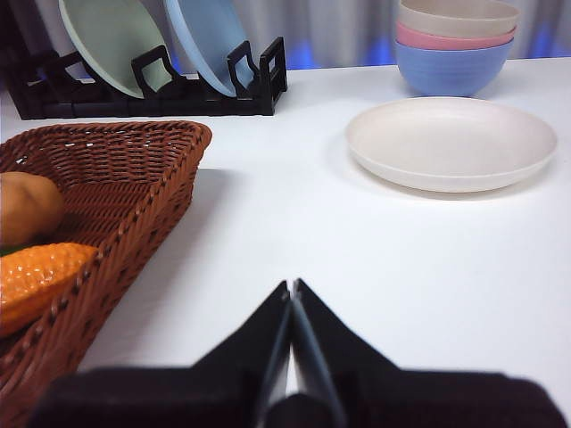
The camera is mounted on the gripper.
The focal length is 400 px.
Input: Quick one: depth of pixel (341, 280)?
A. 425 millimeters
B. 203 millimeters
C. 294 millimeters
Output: C
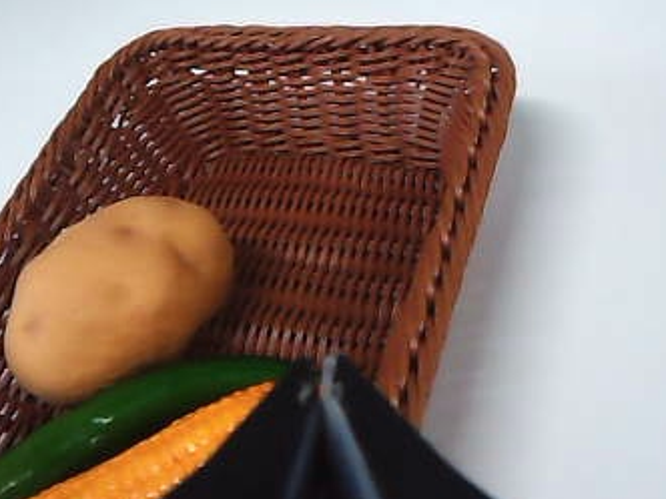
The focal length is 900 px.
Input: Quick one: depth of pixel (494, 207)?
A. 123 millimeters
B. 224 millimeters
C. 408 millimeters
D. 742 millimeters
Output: C
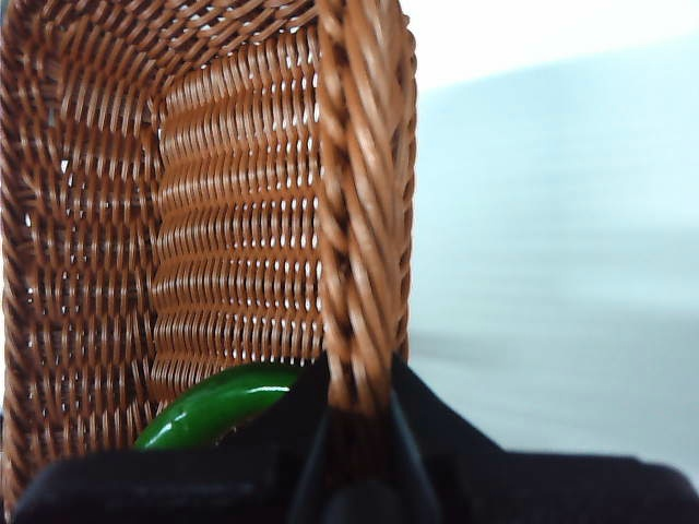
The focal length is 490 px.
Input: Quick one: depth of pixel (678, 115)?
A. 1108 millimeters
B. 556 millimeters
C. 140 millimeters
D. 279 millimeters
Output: D
